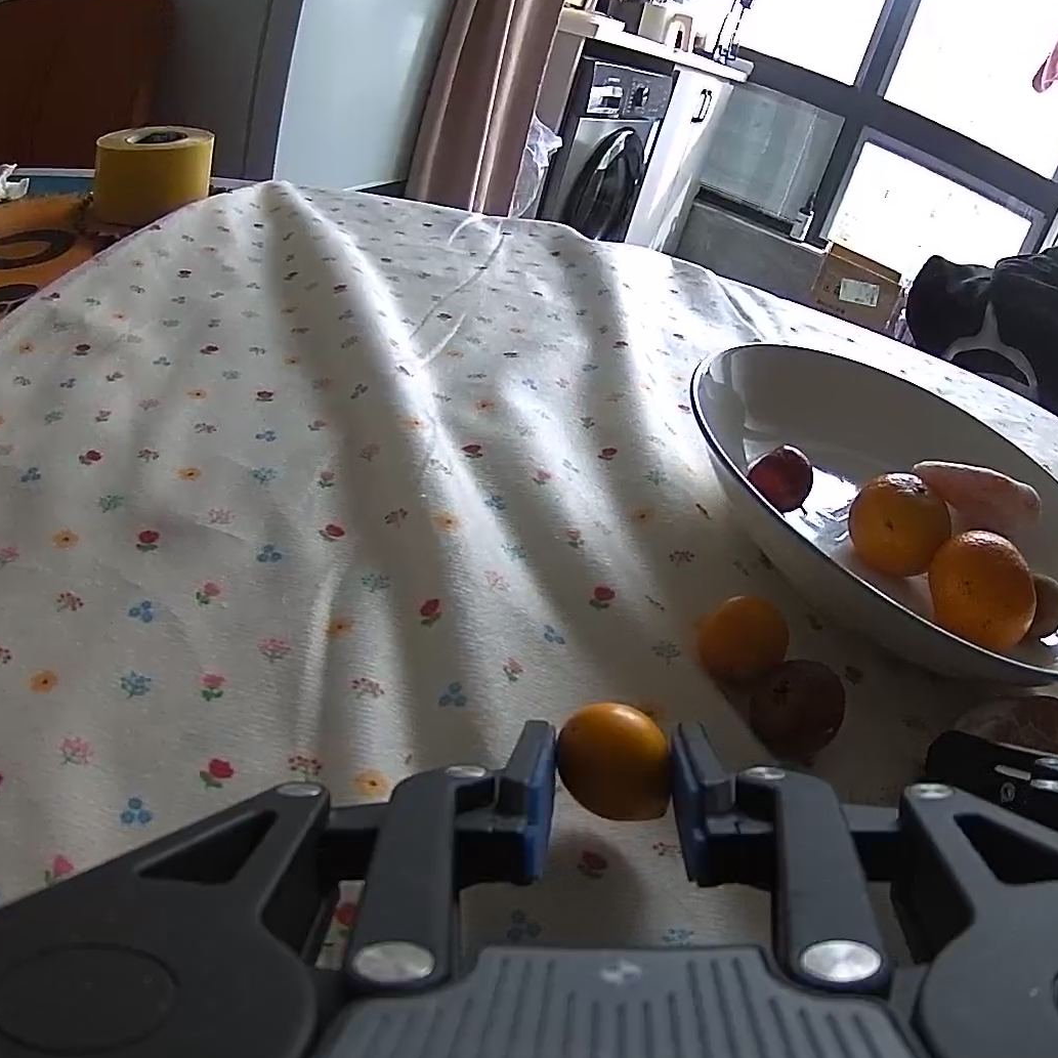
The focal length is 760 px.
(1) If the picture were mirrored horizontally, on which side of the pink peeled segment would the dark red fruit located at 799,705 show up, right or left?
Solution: right
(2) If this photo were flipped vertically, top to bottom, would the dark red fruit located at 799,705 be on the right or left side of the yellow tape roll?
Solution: right
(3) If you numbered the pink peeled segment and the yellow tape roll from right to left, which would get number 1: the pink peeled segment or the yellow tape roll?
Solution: the pink peeled segment
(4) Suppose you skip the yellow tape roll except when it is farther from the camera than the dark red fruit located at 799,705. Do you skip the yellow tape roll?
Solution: no
